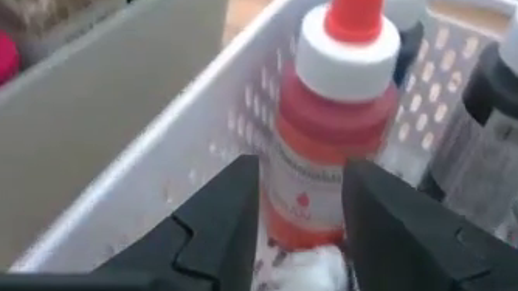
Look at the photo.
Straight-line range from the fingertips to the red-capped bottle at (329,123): 3.4 cm.
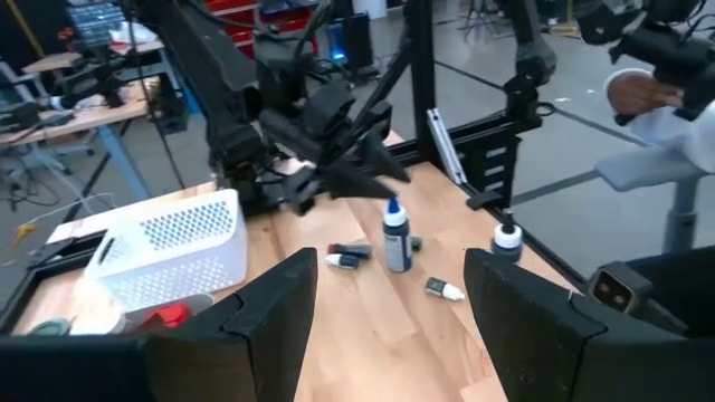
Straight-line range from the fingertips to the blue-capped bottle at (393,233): 35.5 cm.
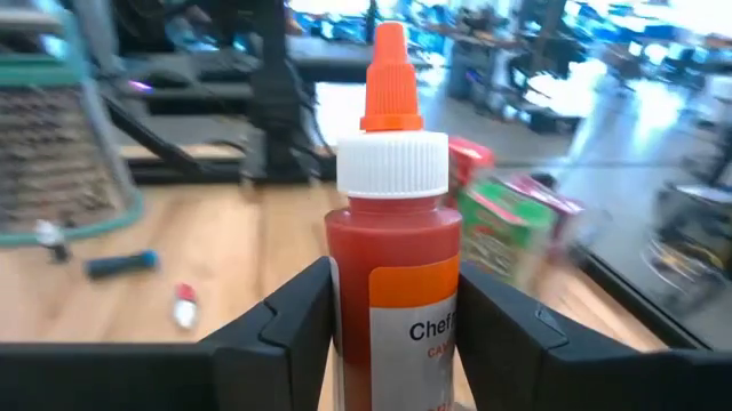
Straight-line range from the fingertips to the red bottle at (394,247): 2.8 cm.
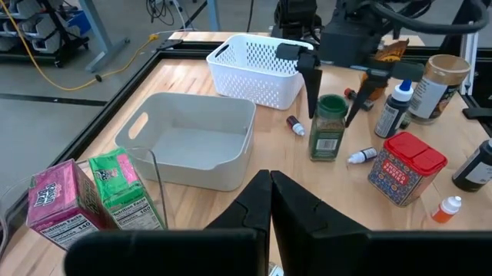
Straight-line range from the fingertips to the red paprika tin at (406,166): 27.7 cm.
